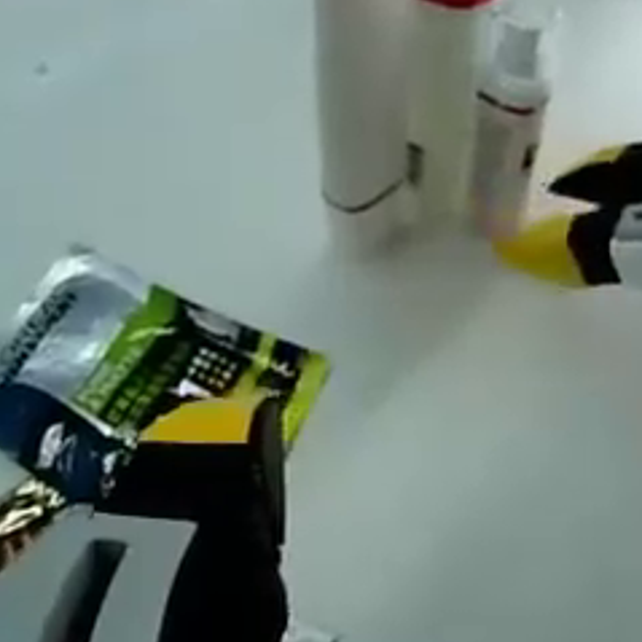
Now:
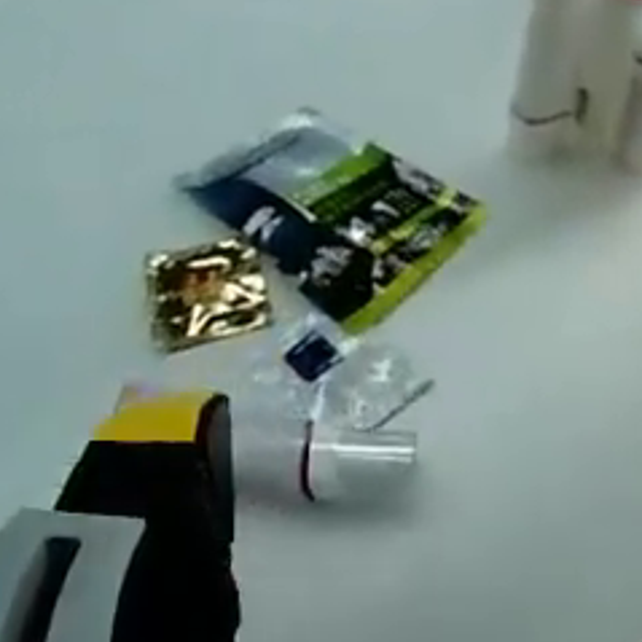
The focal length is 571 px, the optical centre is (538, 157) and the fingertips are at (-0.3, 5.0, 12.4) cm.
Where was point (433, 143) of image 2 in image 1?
[238, 275]
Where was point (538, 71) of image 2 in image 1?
[348, 136]
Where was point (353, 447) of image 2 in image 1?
out of view
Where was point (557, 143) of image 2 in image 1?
[391, 224]
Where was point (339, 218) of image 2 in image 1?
[141, 424]
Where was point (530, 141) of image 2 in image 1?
[357, 230]
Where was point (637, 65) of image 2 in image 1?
[482, 105]
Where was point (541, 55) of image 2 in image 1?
[347, 113]
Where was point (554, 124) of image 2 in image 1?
[383, 203]
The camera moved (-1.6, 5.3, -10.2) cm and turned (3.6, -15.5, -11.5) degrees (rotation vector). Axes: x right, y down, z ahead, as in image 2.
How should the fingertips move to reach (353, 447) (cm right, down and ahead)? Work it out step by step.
In image 1: out of view, so can't triangulate
Depth ≈ 17.8 cm
Right of the camera ≈ -6.6 cm
Down from the camera ≈ 10.4 cm
From the fingertips = (right, down, depth) - fingertips = (-6.6, 10.4, 17.8) - (-0.3, 5.0, 12.4) = (-6.3, 5.4, 5.4) cm
Between the fingers? no
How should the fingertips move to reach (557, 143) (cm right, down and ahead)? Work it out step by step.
In image 1: (391, 224)
Lens distortion: small
With the camera's turn undone = (391, 224) rotated by (-3.6, 15.5, 11.5) degrees = (534, 243)
Parallax in y = 243 - 143 = 100 px
Pixels from centre = 243 - 157 = 86 px
Depth = (focal length × move down - pixels from centre × move ahead) / parallax = (571 × 5.3 - 86 × (-10.2)) / 100 = (3026.3 - (-877.2)) / 100 = 3903.5 / 100 = 39.0 cm
Right of the camera = (x - centre x) × depth / focal length = (557 - 538) × 39.0 / 571 = 1.3 cm
Down from the camera = (y - centre y) × depth / focal length = (143 - 157) × 39.0 / 571 = -1.0 cm
From the fingertips = (right, down, depth) - fingertips = (1.3, -1.0, 39.0) - (-0.3, 5.0, 12.4) = (1.6, -6.0, 26.6) cm
Between the fingers? no
